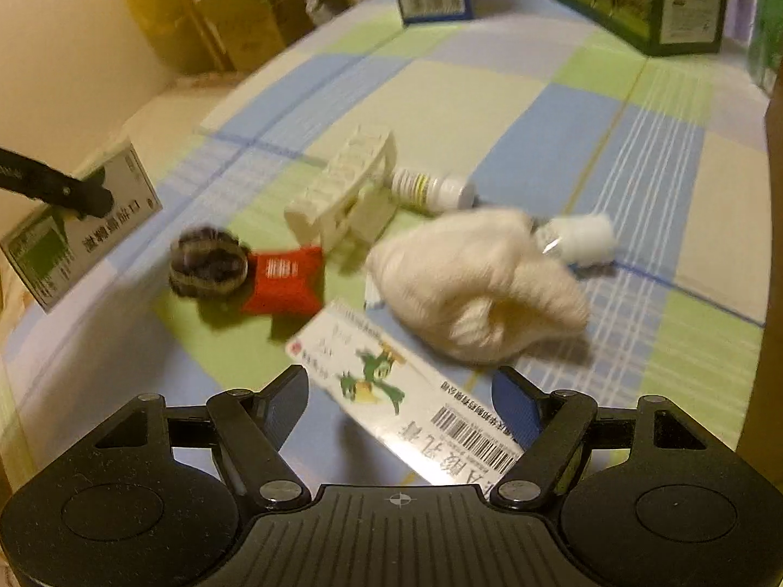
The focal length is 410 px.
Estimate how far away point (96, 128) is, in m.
1.22
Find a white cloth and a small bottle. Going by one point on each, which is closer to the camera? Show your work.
White cloth: at (468, 280), depth ≈ 15.5 cm
Small bottle: at (435, 194), depth ≈ 24.3 cm
Compare the depths: 15.5 < 24.3
Answer: white cloth
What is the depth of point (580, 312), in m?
0.15
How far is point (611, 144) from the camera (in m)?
0.26
